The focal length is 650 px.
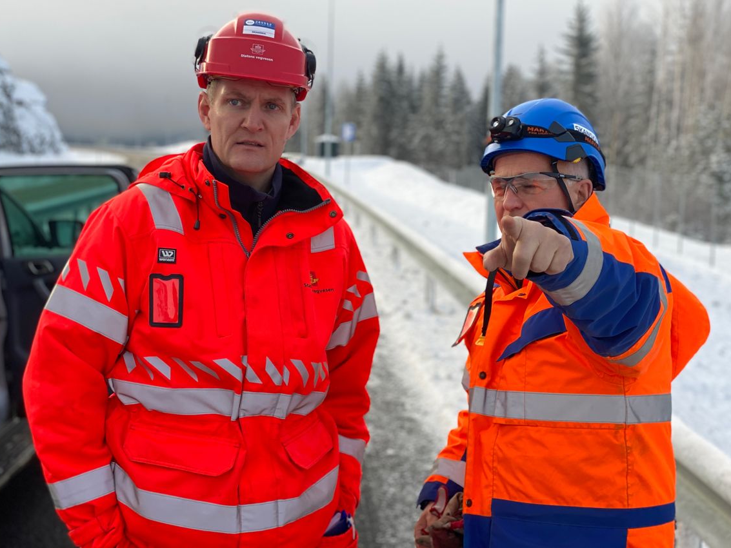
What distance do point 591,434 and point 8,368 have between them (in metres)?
3.60

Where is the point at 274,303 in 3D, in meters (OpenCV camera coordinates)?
(-0.27, 0.09, 1.96)

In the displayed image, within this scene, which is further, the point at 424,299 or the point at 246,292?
the point at 424,299

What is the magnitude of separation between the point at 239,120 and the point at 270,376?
2.70 feet

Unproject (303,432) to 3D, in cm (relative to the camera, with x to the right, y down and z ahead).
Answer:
(-20, 50, 207)

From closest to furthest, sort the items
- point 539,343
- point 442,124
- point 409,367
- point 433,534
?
1. point 539,343
2. point 433,534
3. point 409,367
4. point 442,124

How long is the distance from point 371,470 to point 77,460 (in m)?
2.47

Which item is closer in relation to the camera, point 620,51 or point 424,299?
point 424,299

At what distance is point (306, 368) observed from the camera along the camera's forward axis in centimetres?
201

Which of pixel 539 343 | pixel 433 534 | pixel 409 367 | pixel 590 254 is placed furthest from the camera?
pixel 409 367

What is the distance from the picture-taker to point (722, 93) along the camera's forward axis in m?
44.6

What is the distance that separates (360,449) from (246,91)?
1324mm

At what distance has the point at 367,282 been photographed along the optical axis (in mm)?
2395

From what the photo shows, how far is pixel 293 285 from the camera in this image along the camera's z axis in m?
2.03

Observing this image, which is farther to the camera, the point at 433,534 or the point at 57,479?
the point at 433,534

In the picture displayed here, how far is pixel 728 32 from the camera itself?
45.0 metres

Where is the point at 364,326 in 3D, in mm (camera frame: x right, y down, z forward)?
(-3, 193, 2399)

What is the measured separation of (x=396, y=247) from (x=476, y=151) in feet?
195

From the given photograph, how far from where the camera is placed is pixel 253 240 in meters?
2.02

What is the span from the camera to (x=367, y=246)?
1315 cm

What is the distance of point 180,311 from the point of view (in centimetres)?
189

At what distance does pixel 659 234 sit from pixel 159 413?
62.9ft

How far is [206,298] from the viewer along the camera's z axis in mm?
1904
